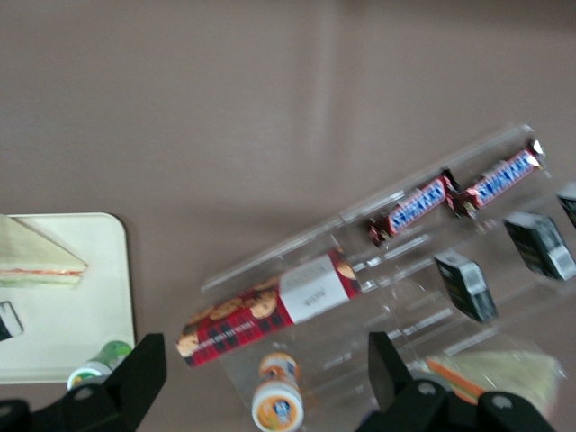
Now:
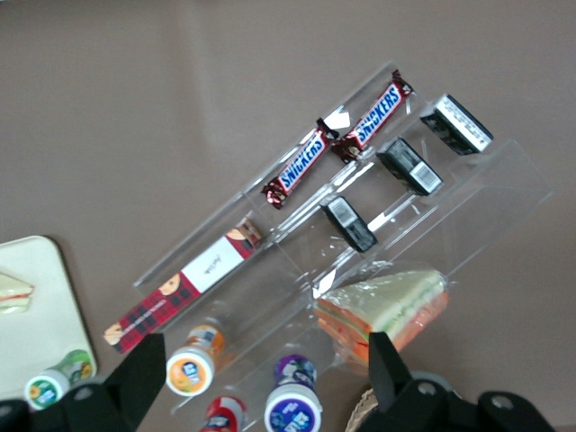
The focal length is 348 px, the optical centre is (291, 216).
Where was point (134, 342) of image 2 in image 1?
[209, 360]
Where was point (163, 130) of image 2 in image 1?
[270, 135]
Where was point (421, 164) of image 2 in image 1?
[562, 247]
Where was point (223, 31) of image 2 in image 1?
[360, 48]
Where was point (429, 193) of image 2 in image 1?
[563, 278]
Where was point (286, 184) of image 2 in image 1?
[395, 225]
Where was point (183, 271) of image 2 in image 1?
[281, 297]
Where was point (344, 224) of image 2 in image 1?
[470, 290]
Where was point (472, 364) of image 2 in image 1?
out of view
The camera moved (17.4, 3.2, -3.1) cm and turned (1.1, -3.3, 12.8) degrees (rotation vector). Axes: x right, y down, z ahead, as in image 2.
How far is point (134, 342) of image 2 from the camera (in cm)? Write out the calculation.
In image 1: (209, 360)
Lens distortion: small
Without the rotation = (209, 360) rotated by (-1.1, 3.3, -12.8) degrees = (264, 379)
Shift in x = 264 - 134 = 130 px
Pixels from centre = 264 - 291 = -27 px
Depth = (focal length × move right - pixels from centre × move ahead) / shift = (348 × 17.4 - (-27) × (-3.1)) / 130 = (6055.2 - 83.7) / 130 = 5971.5 / 130 = 45.9 cm
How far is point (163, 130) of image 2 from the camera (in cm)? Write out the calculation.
In image 1: (270, 135)
Lens distortion: small
Without the rotation = (270, 135) rotated by (-1.1, 3.3, -12.8) degrees = (273, 147)
Shift in x = 273 - 163 = 110 px
Pixels from centre = 273 - 291 = -18 px
Depth = (focal length × move right - pixels from centre × move ahead) / shift = (348 × 17.4 - (-18) × (-3.1)) / 110 = (6055.2 - 55.8) / 110 = 5999.4 / 110 = 54.5 cm
